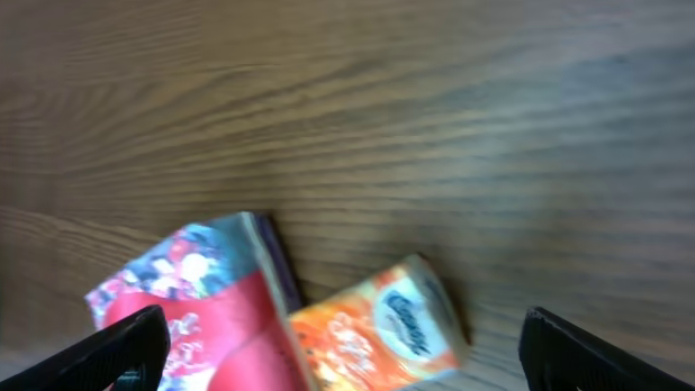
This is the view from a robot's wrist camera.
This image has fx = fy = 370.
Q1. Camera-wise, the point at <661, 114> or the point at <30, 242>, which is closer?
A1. the point at <661, 114>

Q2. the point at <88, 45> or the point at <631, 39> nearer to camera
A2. the point at <631, 39>

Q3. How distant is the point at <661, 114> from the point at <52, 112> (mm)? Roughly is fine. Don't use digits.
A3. four hundred sixty millimetres

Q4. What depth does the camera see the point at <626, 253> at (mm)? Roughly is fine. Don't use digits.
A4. one hundred forty-six millimetres

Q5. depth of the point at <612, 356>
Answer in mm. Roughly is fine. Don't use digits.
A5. sixty-seven millimetres

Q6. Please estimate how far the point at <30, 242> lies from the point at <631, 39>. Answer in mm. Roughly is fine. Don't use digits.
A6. five hundred sixteen millimetres

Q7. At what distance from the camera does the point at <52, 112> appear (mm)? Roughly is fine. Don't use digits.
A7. three hundred forty-seven millimetres

